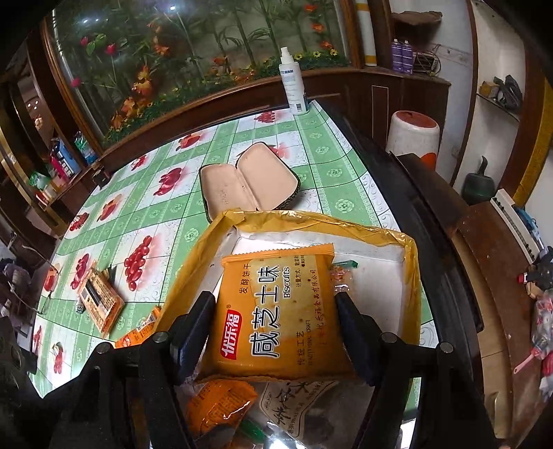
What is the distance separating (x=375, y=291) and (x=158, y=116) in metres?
1.435

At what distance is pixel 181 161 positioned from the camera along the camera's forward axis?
1.445 feet

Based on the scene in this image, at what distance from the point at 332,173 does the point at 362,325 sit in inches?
9.74

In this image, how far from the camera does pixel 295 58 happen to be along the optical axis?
34.69 inches

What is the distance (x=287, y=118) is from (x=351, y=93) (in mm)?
886

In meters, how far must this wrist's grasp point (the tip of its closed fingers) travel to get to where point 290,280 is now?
0.026

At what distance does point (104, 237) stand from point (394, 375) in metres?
0.494

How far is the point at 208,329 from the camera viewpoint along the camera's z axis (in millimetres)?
93

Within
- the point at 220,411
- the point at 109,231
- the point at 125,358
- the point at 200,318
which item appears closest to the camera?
the point at 125,358

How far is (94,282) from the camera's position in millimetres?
233

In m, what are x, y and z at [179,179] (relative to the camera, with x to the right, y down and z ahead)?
(-0.188, -0.118, 0.385)

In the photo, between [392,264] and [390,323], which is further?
[392,264]

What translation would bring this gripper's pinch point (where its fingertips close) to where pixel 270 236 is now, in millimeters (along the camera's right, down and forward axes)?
(-4, -39, 86)

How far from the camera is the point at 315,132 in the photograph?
373 millimetres

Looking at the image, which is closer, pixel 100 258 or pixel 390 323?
pixel 390 323

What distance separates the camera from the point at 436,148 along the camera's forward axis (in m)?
0.787

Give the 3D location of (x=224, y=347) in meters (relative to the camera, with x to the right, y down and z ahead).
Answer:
(-0.023, 0.051, 0.088)

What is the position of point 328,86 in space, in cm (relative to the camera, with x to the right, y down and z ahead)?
(31.8, -86.7, 95.1)

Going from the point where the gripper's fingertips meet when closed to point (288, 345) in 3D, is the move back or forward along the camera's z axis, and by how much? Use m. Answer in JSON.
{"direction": "back", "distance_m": 0.041}

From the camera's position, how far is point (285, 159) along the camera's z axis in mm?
336

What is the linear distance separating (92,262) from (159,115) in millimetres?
1144

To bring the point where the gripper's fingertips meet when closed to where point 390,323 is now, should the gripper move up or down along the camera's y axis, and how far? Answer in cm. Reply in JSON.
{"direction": "down", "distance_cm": 3.5}

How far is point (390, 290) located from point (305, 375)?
0.125 metres

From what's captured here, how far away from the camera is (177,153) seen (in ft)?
1.572

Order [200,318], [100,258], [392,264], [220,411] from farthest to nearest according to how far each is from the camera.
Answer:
[100,258]
[392,264]
[220,411]
[200,318]

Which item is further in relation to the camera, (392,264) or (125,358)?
(392,264)

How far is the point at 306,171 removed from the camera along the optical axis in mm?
304
